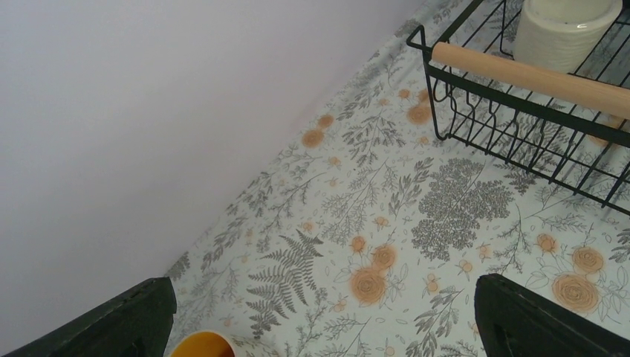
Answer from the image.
Quick one: the mug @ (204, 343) relative to the gripper fingertips, in centimeters, axes x right, y down, z forward?

(-11.6, 13.5, 23.0)

Can you work out the 3D position of the handle relative to the camera? Please use x right, y down, z forward and give the numbers in centimeters.

(20.5, -5.9, 23.1)

